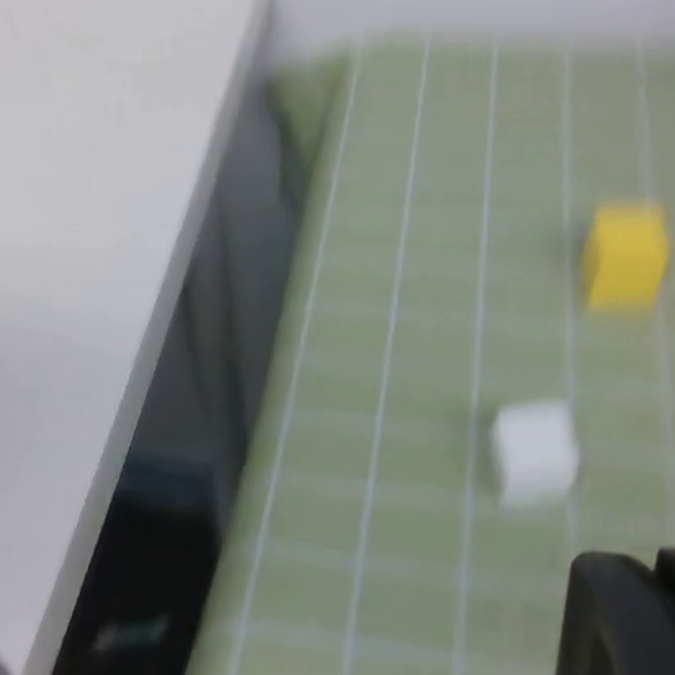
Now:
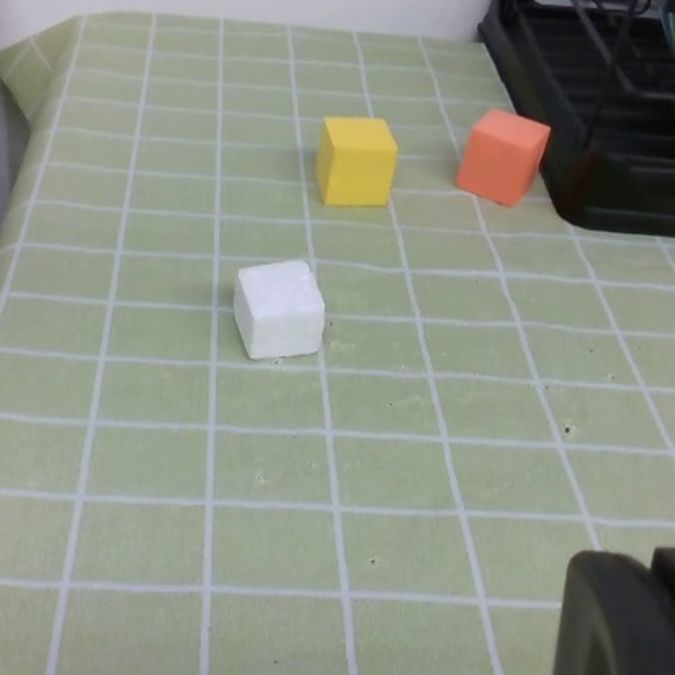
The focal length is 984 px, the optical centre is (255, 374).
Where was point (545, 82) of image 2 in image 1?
out of view
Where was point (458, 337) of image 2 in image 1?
out of view
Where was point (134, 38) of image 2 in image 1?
[406, 83]
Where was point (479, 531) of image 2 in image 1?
out of view
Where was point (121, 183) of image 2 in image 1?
[389, 280]
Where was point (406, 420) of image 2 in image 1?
hidden
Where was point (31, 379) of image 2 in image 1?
[309, 514]
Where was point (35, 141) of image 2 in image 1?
[311, 225]
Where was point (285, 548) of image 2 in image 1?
out of view
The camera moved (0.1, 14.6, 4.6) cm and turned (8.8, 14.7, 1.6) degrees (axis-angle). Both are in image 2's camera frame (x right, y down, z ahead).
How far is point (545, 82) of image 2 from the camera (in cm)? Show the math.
Same point in image 1: out of view, so can't triangulate
Depth ≈ 65.8 cm
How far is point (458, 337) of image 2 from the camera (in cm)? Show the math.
Same point in image 1: out of view, so can't triangulate
Depth ≈ 47.7 cm
